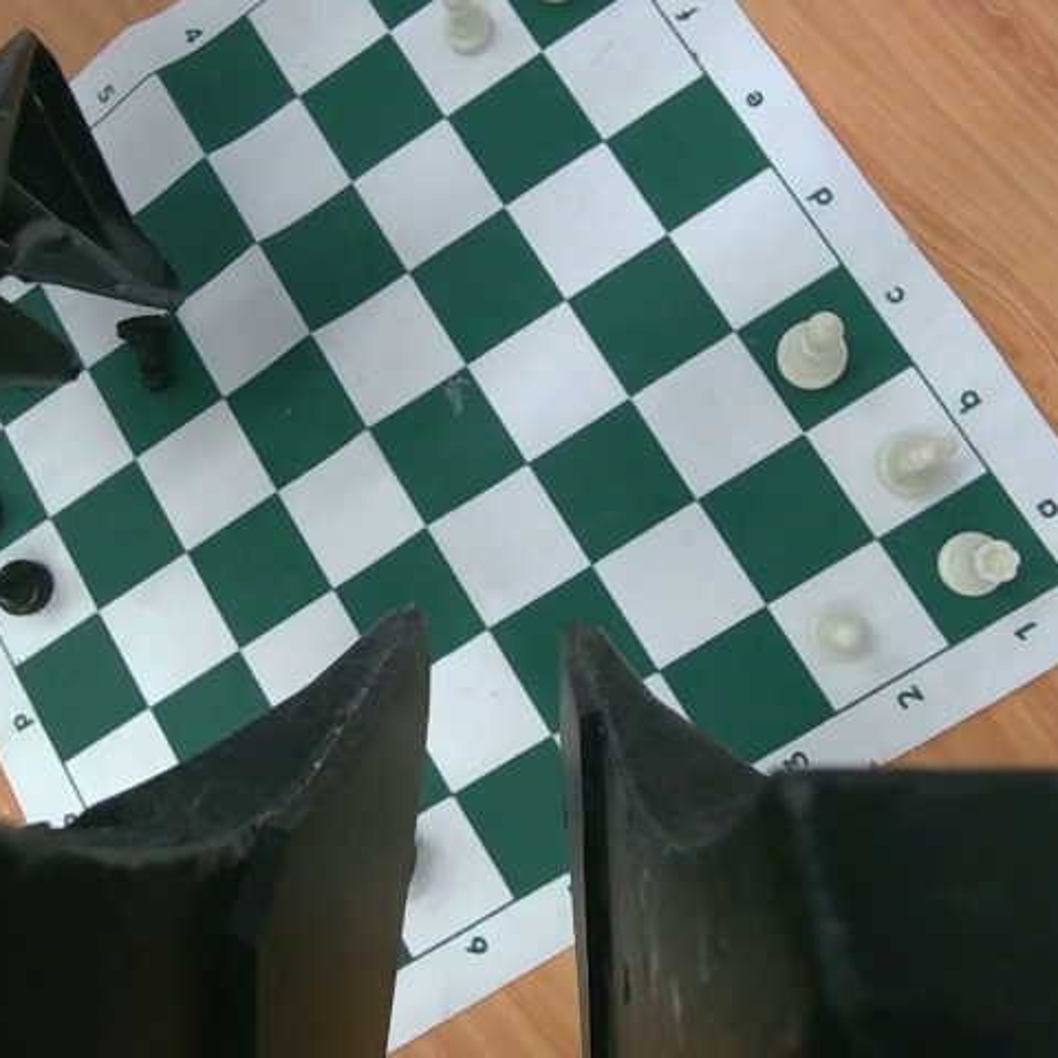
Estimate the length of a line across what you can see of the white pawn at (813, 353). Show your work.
Actual size ≈ 2.0 cm
Endpoints: (813, 318), (813, 389)
Size in pixels = 389 − 318 = 71 px
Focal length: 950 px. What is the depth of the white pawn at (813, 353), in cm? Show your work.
Distance from the camera = focal length × actual size ÷ size in pixels = 950 × 2.0 ÷ 71 = 26.8 cm
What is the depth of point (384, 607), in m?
0.297
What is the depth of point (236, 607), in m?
0.306
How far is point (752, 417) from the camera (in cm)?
28.2
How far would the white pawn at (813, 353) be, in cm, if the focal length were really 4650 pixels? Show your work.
Distance from the camera = focal length × actual size ÷ size in pixels = 4650 × 2.0 ÷ 71 = 131.0 cm
